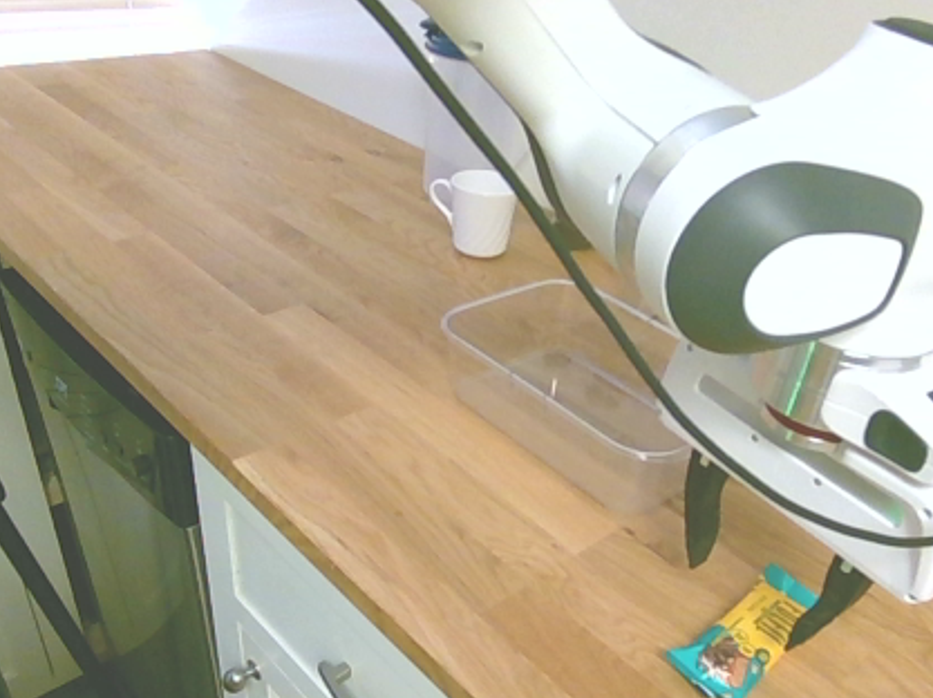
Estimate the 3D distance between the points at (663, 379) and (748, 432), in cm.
6.9
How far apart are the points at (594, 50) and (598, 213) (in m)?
0.071
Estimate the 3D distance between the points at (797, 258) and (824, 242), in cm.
1.1
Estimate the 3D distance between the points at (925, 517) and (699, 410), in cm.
14.9
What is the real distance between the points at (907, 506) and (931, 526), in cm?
1.8
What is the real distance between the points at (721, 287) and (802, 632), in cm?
27.4
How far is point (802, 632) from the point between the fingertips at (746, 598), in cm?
5.3
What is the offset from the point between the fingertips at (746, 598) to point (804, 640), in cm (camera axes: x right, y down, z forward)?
2.1, 1.9, -4.6
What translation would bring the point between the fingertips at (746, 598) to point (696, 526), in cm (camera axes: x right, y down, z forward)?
-3.2, -4.7, 0.0
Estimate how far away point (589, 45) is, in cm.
38.4
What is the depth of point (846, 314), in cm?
35.5
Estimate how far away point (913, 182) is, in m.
0.344
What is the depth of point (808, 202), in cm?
32.2
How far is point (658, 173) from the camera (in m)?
0.350
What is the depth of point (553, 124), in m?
0.405
